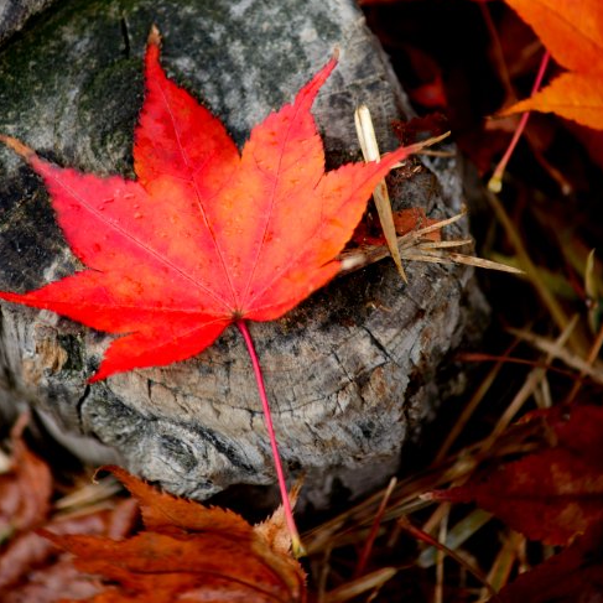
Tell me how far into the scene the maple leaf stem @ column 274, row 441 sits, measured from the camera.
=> about 187 millimetres
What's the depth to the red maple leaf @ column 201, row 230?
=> about 189 millimetres
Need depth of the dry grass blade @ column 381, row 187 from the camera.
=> about 195 millimetres
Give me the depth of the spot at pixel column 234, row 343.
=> about 194 millimetres
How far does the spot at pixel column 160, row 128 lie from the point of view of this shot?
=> about 187 millimetres
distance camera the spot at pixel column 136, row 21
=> about 212 millimetres
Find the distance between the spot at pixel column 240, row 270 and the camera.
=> about 187 millimetres
